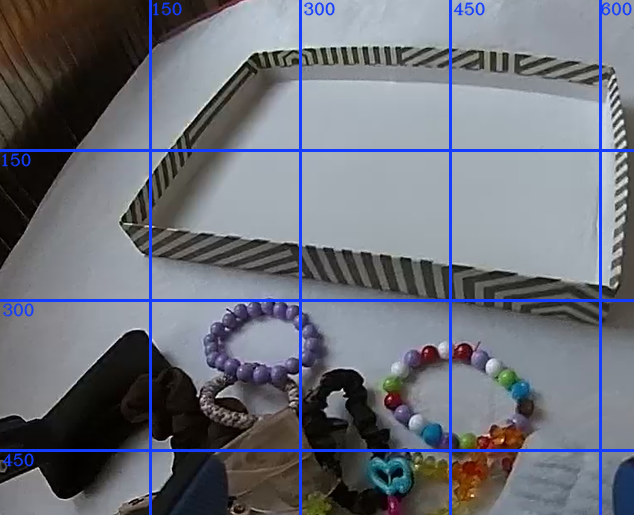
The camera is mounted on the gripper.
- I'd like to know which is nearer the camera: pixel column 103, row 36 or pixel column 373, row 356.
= pixel column 373, row 356
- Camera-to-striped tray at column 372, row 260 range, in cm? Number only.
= 27.4
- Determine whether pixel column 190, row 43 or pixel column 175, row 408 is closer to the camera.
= pixel column 175, row 408
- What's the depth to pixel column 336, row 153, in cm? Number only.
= 39.0
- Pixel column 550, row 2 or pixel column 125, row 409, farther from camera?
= pixel column 550, row 2
